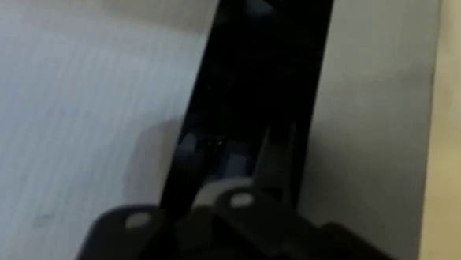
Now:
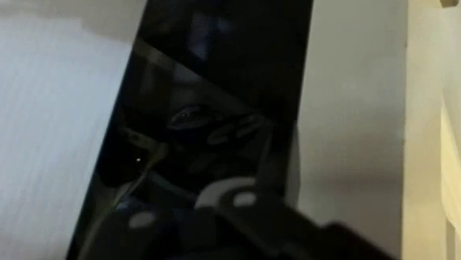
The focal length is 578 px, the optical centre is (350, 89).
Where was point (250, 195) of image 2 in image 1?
on the gripper
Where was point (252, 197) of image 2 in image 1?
on the gripper
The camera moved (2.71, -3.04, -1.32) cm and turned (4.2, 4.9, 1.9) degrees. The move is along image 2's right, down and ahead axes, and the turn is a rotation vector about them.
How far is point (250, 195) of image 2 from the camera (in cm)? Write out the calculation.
Match in image 1: it moves with the camera, so can't triangulate
Depth ≈ 11.5 cm
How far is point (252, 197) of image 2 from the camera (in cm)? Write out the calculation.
Match in image 1: it moves with the camera, so can't triangulate
Depth ≈ 11.4 cm
